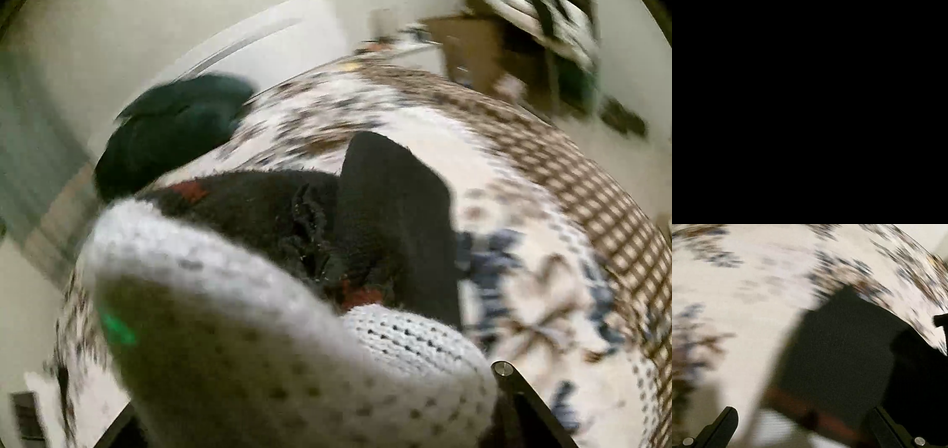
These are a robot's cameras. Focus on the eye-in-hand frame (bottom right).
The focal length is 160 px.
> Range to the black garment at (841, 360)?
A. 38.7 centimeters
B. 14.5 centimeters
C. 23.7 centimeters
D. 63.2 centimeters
C.
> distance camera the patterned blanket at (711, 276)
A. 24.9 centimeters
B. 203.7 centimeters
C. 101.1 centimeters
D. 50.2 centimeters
A.
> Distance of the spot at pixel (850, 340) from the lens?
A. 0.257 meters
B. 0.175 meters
A.
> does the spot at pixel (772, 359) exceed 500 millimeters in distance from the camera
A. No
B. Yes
A.
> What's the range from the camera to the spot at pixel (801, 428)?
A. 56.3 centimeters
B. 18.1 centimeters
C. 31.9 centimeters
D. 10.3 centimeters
B.
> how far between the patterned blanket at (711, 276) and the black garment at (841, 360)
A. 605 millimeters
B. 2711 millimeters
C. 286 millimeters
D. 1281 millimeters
C.
